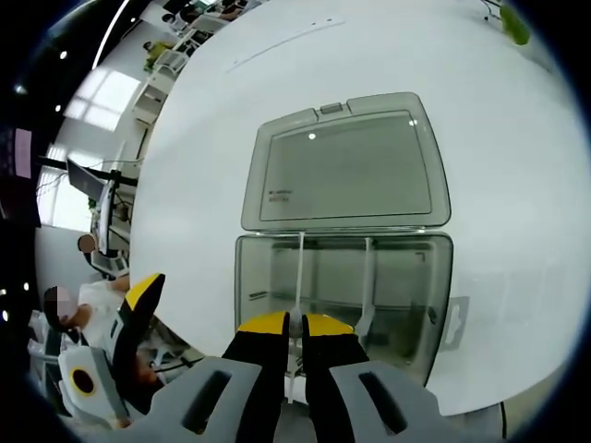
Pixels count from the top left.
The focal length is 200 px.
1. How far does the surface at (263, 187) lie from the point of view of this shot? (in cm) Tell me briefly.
The distance between the lens and the surface at (263, 187) is 18.1 centimeters.
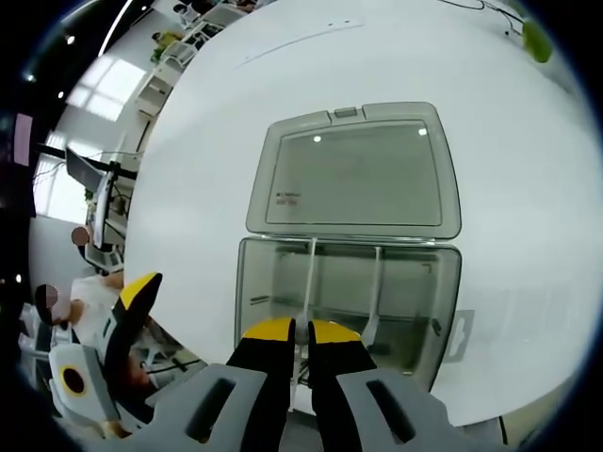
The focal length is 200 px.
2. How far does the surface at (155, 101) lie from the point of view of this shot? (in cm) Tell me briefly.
The distance between the lens and the surface at (155, 101) is 267.9 centimeters.
